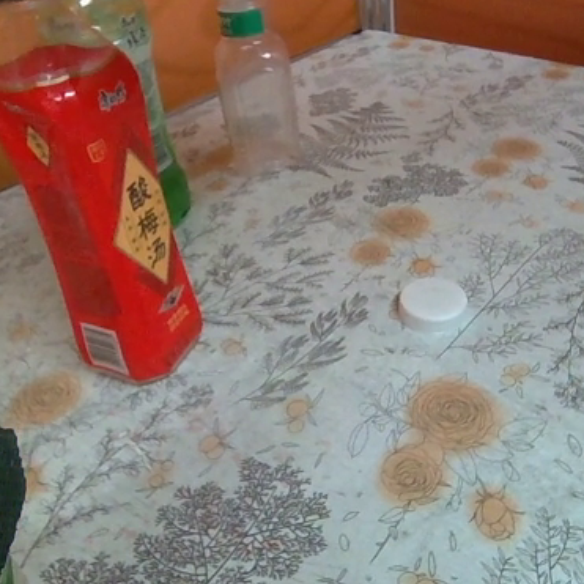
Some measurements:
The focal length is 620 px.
(1) With the red bottle at x=62, y=101 as the destination, does the green bottle at x=110, y=3 travel closer to the camera or farther from the camera?
1. farther
2. closer
Solution: 2. closer
(2) The round white cap at x=433, y=303 is the destination. Which way should the green bottle at x=110, y=3 be pushed: left or right?
1. left
2. right
Solution: 2. right
(3) With respect to the camera, is the round white cap at x=433, y=303 moved farther or closer when it's brought to the red bottle at x=62, y=101?
1. closer
2. farther
Solution: 1. closer
(4) What horizontal direction, left or right, takes the red bottle at x=62, y=101 to the round white cap at x=433, y=303 in this picture?
1. left
2. right
Solution: 2. right
